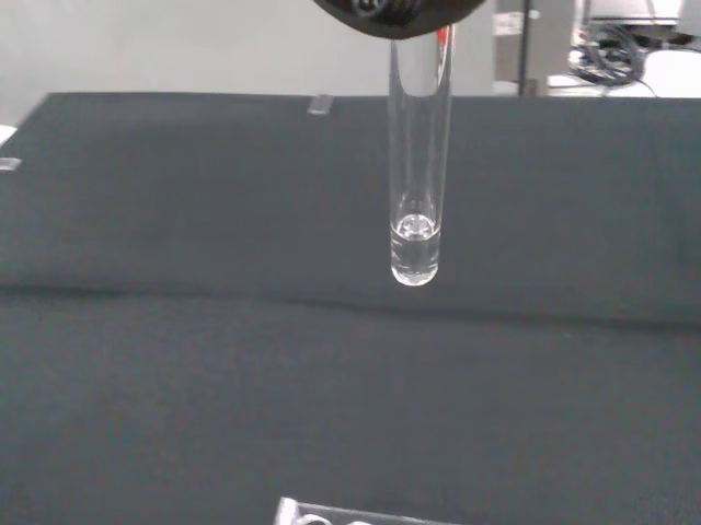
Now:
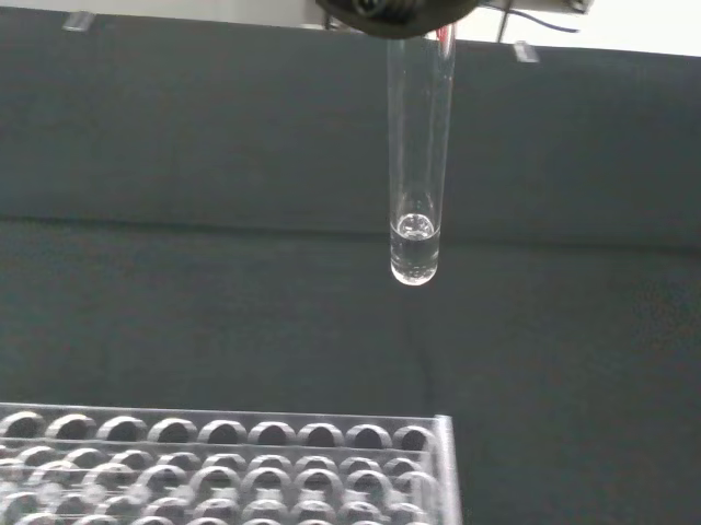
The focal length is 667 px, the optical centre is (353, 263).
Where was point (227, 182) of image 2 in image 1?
[489, 262]
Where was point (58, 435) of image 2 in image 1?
out of view
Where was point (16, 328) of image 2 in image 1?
[306, 413]
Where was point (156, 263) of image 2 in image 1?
[429, 348]
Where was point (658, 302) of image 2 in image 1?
out of view
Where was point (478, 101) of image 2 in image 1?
out of view
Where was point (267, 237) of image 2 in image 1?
[540, 323]
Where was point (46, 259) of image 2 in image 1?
[326, 342]
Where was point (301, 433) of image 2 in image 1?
out of view
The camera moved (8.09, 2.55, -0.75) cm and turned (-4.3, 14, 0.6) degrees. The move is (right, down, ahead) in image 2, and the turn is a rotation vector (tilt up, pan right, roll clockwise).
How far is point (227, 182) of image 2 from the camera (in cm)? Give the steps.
Match in image 1: (489, 262)
Lens distortion: small
Corrected for the turn = (489, 262) rotated by (4.3, -14, -0.6) degrees = (324, 212)
Disparity in x = 324 − 227 = 97 px
Pixels from centre = 324 − 353 = -29 px
Depth = (focal length × move right − pixels from centre × move ahead) ÷ disparity = (667 × 8.09 − (-29) × (-0.75)) ÷ 97 = (5396.03 − 21.75) ÷ 97 = 5374.28 ÷ 97 = 55.4 cm
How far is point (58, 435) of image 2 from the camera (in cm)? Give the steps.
Match in image 1: out of view, so can't triangulate
Estimated depth ≈ 32.6 cm
